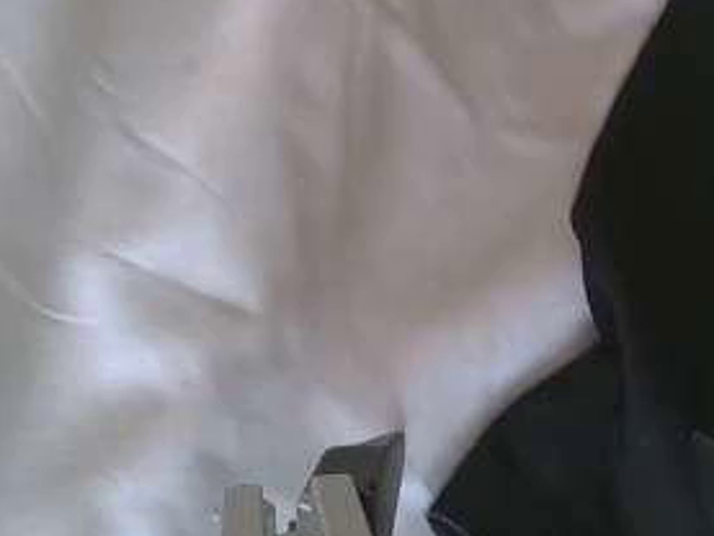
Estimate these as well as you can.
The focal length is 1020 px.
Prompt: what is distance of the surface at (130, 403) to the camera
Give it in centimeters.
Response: 21.1 cm

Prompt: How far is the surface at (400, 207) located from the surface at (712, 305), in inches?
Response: 3.4 in

